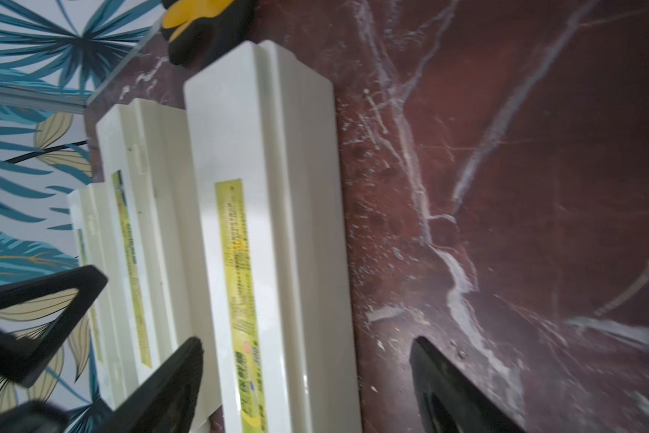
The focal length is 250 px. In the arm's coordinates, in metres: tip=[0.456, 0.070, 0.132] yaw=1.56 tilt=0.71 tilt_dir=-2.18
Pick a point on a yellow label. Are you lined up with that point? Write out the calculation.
Yellow label: at (129, 248)
Spot straight below the gripper: (396, 267)
Error right in the picture ≈ -0.269 m
Error up in the picture ≈ -0.011 m (measured parallel to the ground, though from here the point appears above the landing spot)
Picture right, in the arm's axes = (cos(yaw), sin(yaw)) = (cos(1.56), sin(1.56)) = (0.011, 1.000)
Picture up, in the arm's axes = (-sin(yaw), cos(yaw)) = (-1.000, 0.011)
Move = error right × picture right + error up × picture up = -0.269 × (0.011, 1.000) + (-0.011) × (-1.000, 0.011) = (0.008, -0.269) m
Target = tip + move = (0.456, 0.070) + (0.008, -0.269) = (0.464, -0.199) m
Length of the move = √(0.008² + (-0.269)²) = 0.269 m
Lined up (within 0.02 m)? 0.269 ≥ 0.02, so no
